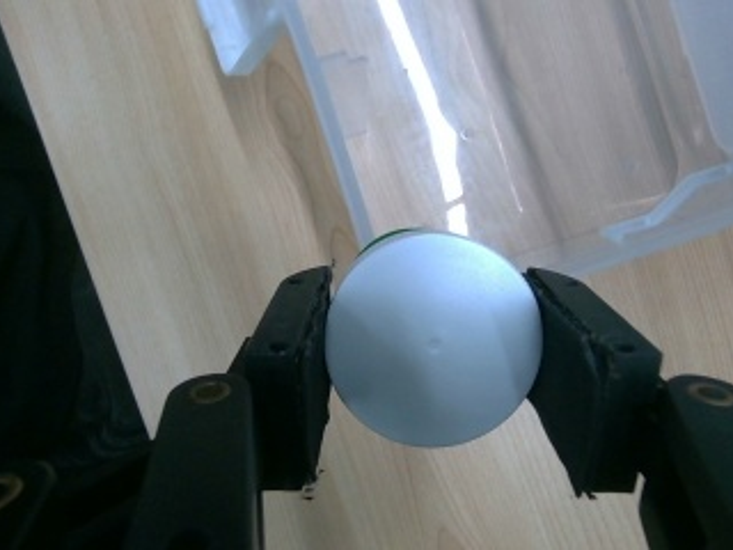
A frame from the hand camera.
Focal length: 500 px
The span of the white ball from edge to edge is 4cm.
